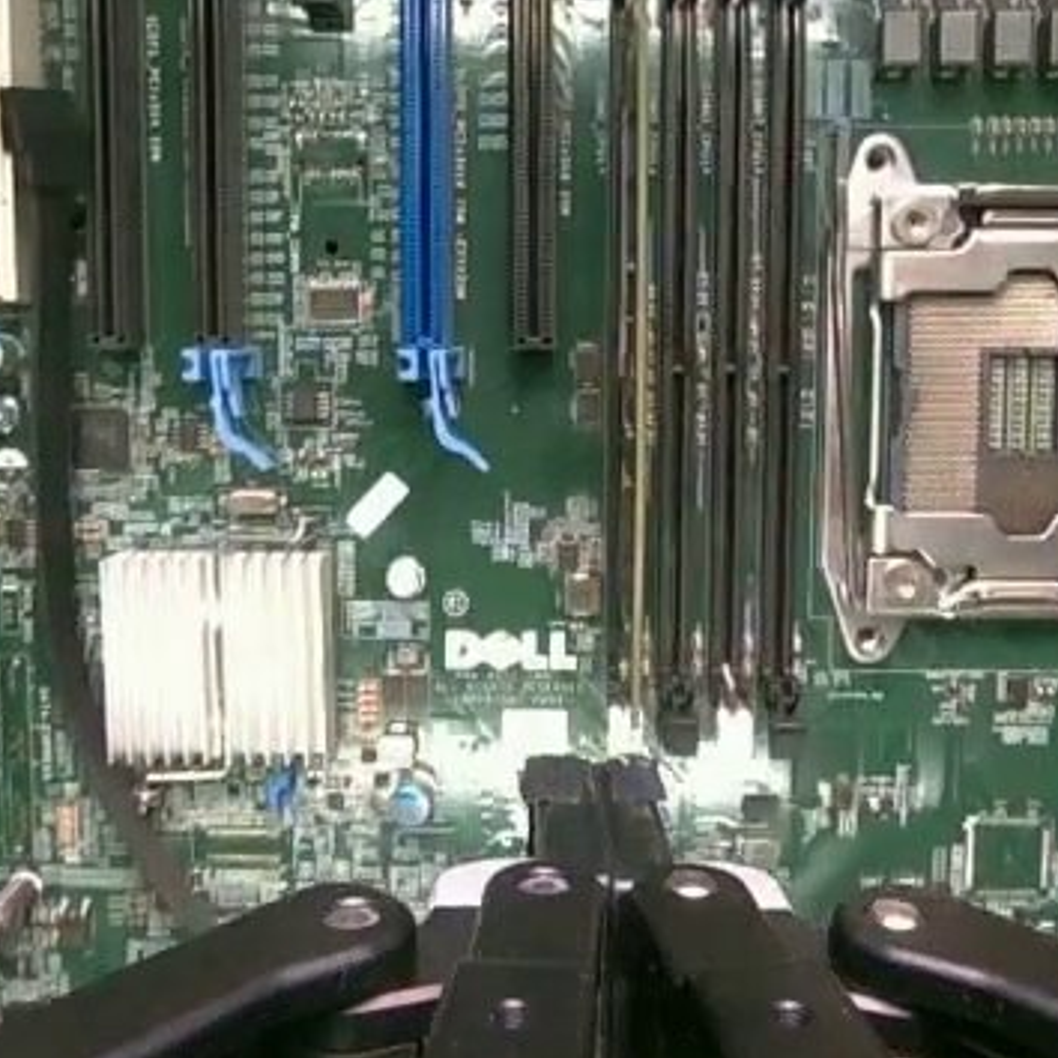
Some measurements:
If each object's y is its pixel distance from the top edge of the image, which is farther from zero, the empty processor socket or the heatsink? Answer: The heatsink
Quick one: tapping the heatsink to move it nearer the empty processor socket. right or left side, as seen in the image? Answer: Left
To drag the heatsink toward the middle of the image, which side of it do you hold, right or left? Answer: Right
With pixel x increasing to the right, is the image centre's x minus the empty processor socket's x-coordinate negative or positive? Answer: Negative
